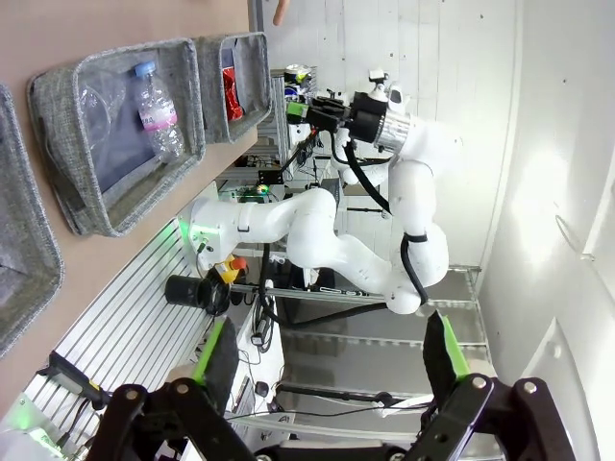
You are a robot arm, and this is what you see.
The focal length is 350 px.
> What's the camera's distance to the surface at x=157, y=320?
1: 121.6 cm
2: 81.4 cm
3: 181.7 cm
2
> What's the camera's distance to the surface at x=551, y=212?
1: 390.2 cm
2: 217.3 cm
3: 700.5 cm
2
> What's the camera's distance to the surface at x=13, y=279?
1: 7.5 cm
2: 27.8 cm
3: 14.5 cm
2
> What's the camera's distance to the surface at x=560, y=204?
1: 134.2 cm
2: 201.6 cm
2
> What's the camera's distance to the surface at x=96, y=355?
1: 58.6 cm
2: 105.9 cm
1
